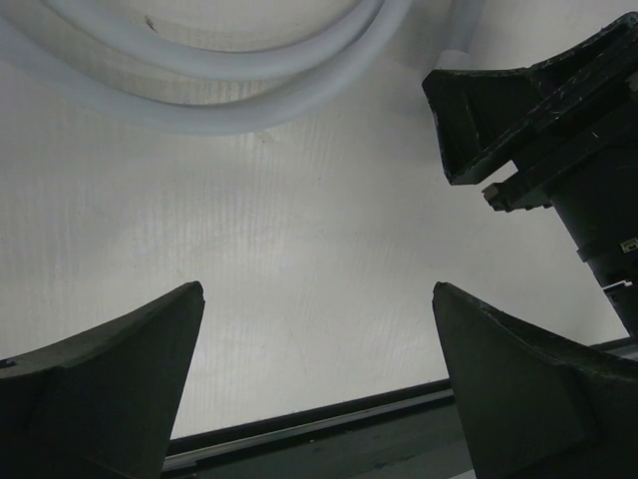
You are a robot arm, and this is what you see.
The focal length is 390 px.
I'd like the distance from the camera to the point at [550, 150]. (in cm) roughly 17.7 cm
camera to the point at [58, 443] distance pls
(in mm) roughly 70 mm
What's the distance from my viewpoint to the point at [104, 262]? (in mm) roughly 218 mm
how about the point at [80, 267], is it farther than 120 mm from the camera yes
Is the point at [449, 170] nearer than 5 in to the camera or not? no
